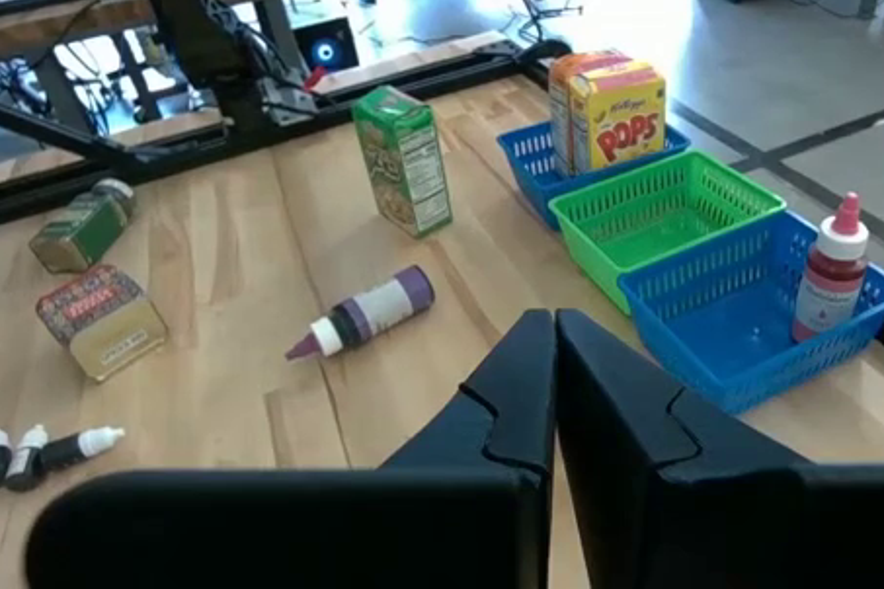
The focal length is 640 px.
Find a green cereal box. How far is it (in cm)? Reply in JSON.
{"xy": [397, 131], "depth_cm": 52.8}
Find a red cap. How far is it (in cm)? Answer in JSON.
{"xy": [847, 211], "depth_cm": 37.6}
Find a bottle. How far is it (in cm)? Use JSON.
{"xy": [834, 274], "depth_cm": 39.1}
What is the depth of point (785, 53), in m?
2.814
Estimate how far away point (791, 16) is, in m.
3.136
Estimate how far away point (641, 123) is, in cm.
54.6
